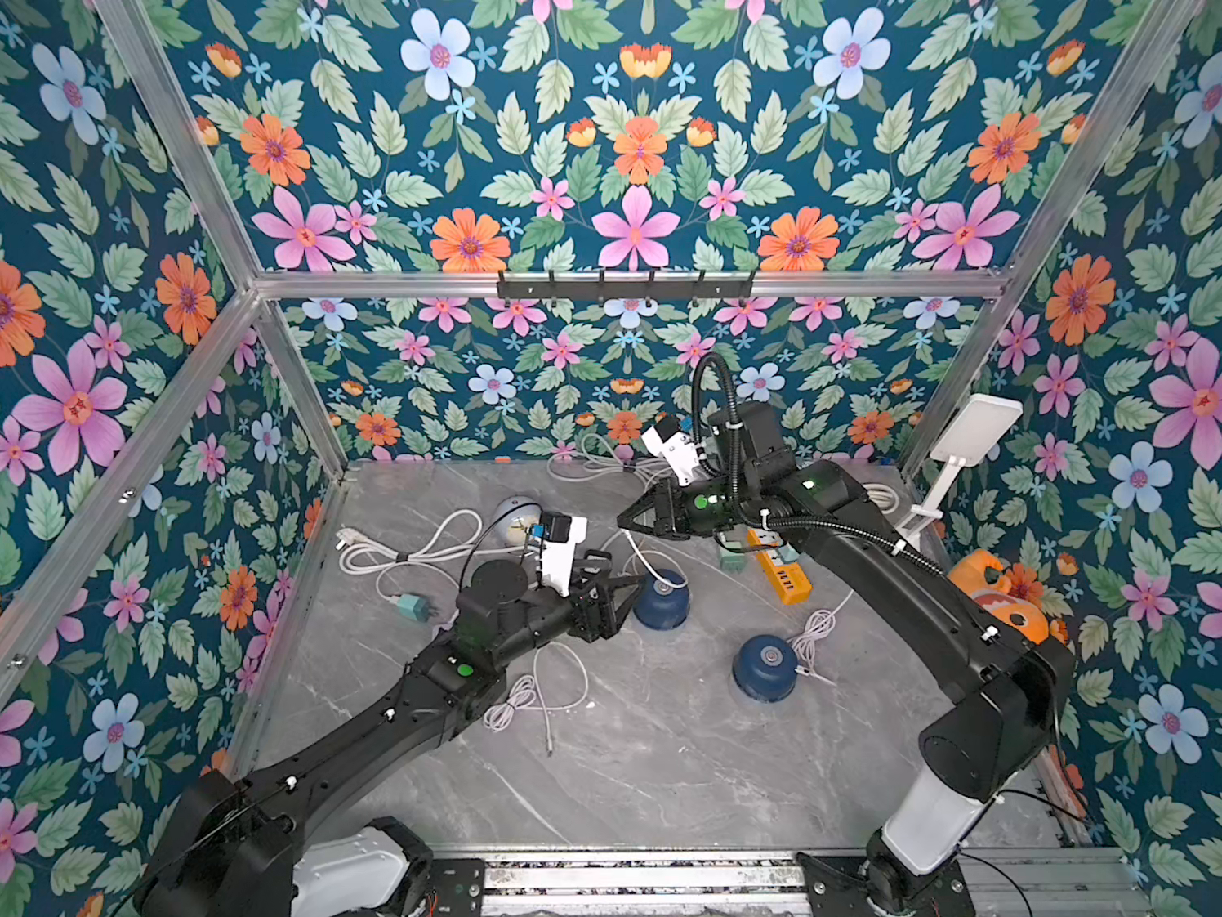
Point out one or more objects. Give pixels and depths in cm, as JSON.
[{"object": "blue meat grinder front", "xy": [764, 665], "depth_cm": 82.9}, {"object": "white usb cable coiled", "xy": [819, 624], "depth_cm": 96.6}, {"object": "white folding desk lamp", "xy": [962, 441], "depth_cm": 86.8}]
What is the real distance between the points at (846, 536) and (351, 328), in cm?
87.7
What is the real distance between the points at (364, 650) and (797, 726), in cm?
68.6
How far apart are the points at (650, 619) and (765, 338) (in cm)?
53.2
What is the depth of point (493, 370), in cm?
109.8
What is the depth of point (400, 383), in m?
1.113
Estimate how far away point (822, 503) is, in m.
0.550
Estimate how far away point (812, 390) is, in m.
1.136
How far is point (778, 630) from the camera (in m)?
0.990
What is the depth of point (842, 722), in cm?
89.1
